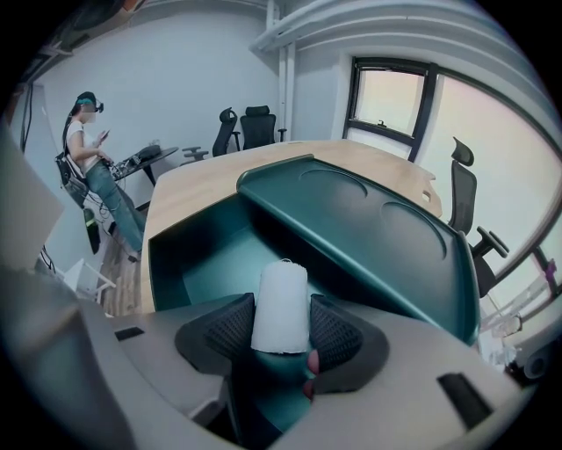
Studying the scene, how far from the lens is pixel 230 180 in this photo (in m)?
0.306

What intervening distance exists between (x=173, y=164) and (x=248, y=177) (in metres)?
2.042

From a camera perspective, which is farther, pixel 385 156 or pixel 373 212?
pixel 385 156

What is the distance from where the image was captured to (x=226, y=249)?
0.161m

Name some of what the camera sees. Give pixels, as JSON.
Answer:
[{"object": "person", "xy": [88, 157]}, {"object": "lid", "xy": [368, 228]}]

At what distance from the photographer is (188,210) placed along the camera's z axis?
0.222m

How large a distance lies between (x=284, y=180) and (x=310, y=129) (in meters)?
2.059

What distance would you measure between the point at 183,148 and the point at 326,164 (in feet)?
6.651

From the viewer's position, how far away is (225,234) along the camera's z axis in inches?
6.42

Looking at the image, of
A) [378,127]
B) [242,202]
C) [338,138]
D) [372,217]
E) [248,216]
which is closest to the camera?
[372,217]

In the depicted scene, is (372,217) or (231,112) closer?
(372,217)

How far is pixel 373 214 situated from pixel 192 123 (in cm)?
214.2

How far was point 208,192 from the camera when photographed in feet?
0.883

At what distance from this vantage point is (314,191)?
133 mm

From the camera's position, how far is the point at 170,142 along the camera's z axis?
1.184m

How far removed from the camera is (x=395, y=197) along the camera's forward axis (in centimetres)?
13.1

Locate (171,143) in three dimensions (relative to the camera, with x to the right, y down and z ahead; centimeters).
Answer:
(-140.2, -107.6, 119.9)

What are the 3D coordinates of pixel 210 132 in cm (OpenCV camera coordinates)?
(-98.1, -131.7, 143.0)
